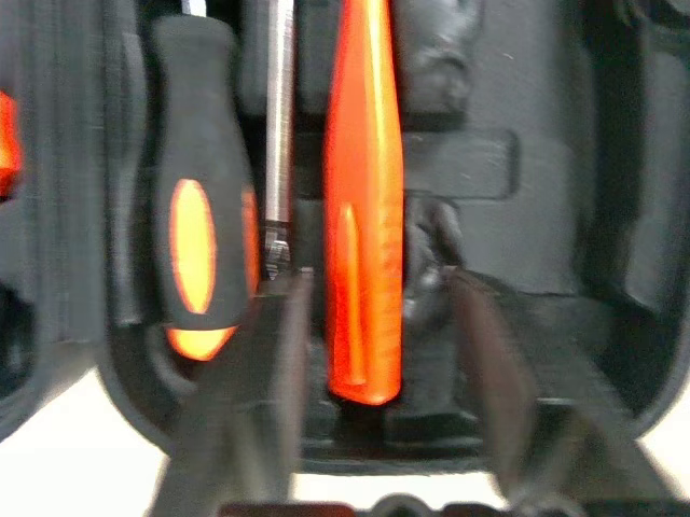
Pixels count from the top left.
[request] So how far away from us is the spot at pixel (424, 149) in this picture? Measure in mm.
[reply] Approx. 118 millimetres
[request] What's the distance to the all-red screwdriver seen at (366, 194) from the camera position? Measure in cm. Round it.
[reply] Approx. 10 centimetres
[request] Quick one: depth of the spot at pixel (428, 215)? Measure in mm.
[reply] Approx. 110 millimetres
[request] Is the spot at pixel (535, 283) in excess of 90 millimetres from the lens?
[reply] Yes
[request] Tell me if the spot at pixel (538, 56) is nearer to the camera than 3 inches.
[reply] No
